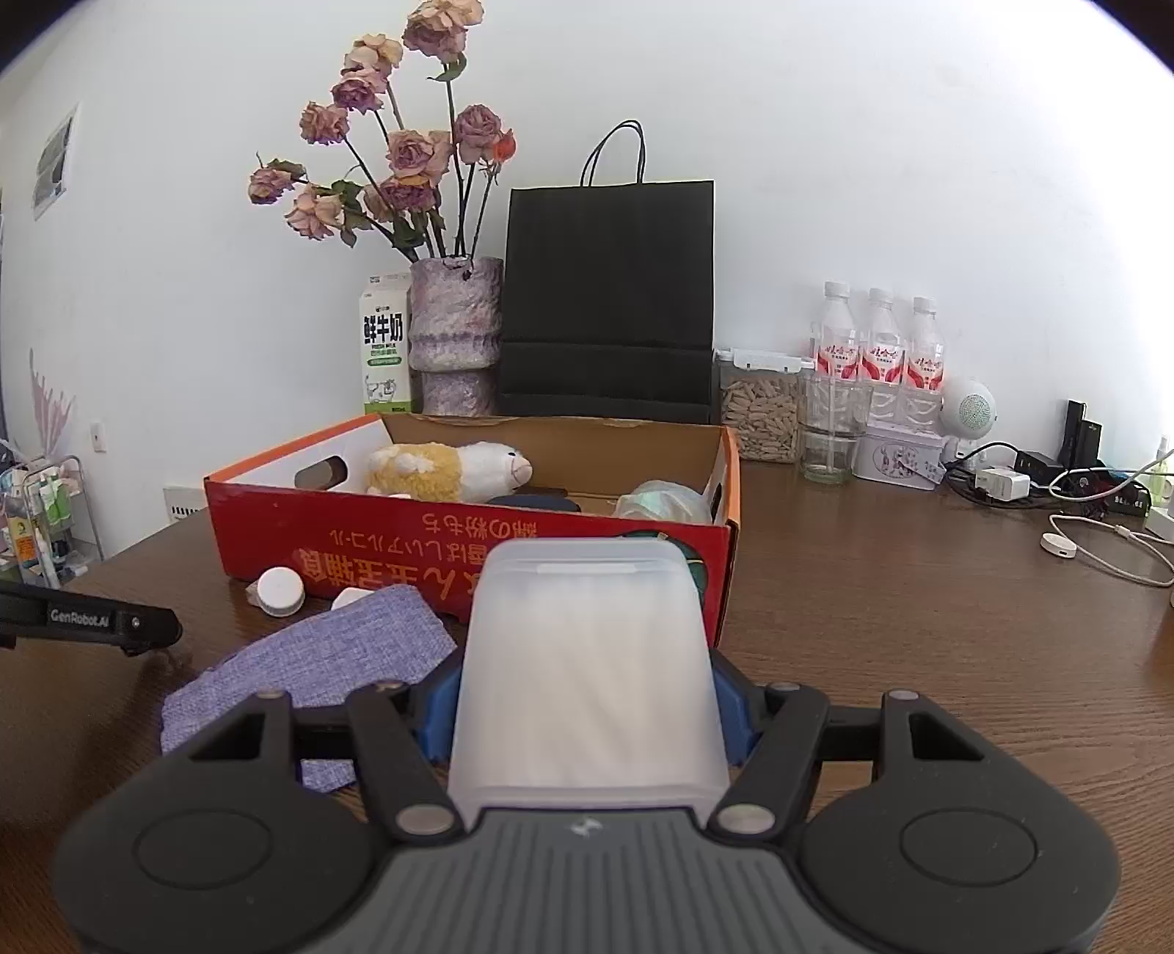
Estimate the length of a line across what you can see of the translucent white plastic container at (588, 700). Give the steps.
Real size ≈ 4.8 cm
Edges: (461, 682), (712, 682)
Apparent size = 712 - 461 = 251 px
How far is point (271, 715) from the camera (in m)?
0.075
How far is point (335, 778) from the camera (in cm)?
17.3
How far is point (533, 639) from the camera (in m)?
0.104
